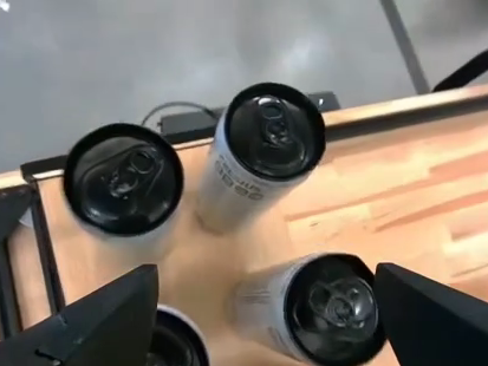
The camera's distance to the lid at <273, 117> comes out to 19.6 cm.
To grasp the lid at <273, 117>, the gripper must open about 5.3 cm.
